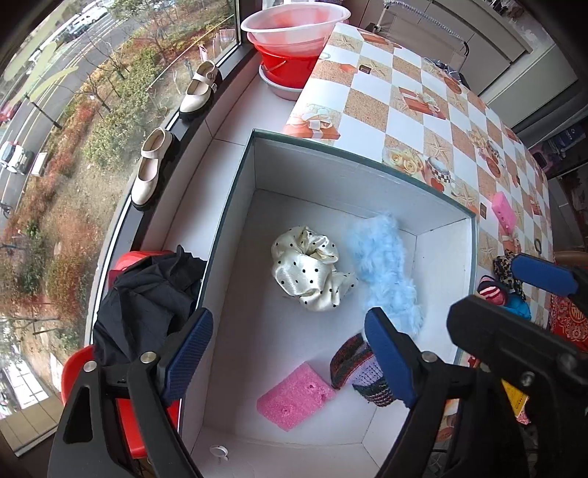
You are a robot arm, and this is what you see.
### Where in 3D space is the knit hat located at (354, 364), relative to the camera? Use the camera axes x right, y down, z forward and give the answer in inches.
[2.3, 4.0, 7.0]

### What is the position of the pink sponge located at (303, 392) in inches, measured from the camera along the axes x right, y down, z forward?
[0.6, 5.3, 7.3]

